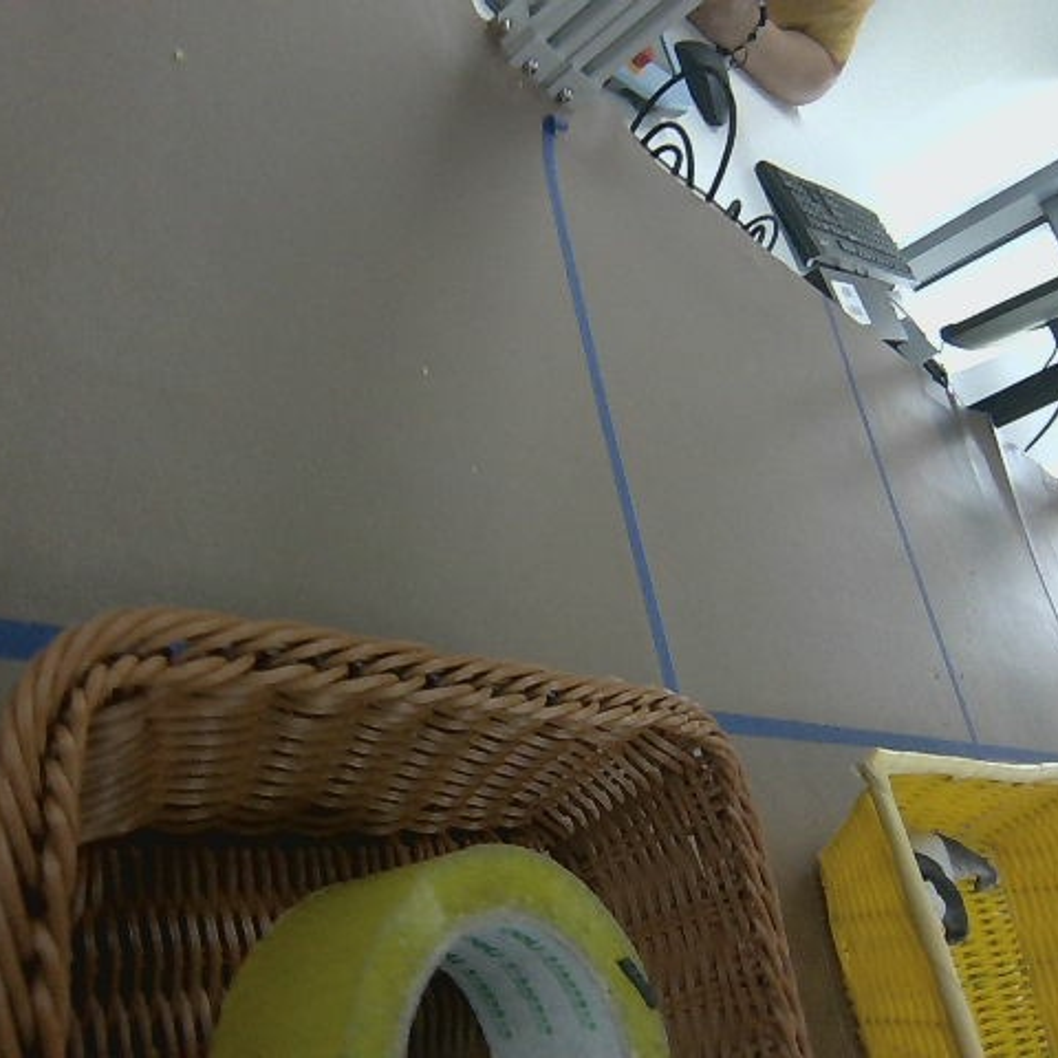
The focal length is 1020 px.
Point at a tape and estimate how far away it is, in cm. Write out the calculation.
Location: (549, 975)
Endpoints: (254, 951), (633, 951)
Size in the image = 633 − 254 = 379 px
True size ≈ 10.0 cm
Depth = focal length × true size ÷ size in the image = 1020 × 10.0 ÷ 379 = 26.9 cm
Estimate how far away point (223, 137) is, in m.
0.384
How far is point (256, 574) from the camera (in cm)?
31.8
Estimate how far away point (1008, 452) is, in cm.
120.9
